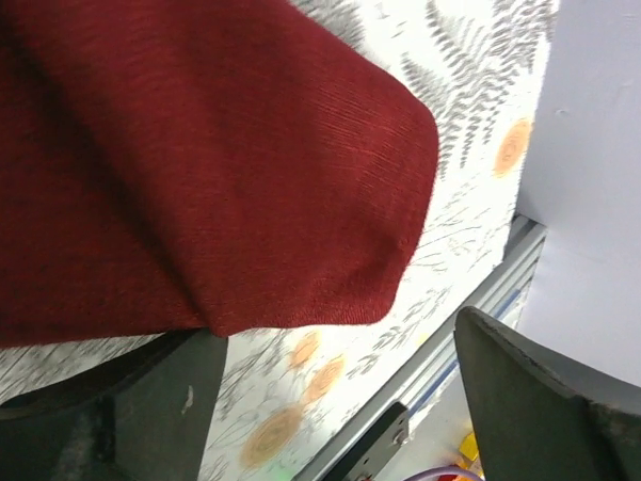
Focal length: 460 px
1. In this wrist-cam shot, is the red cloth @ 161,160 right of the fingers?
no
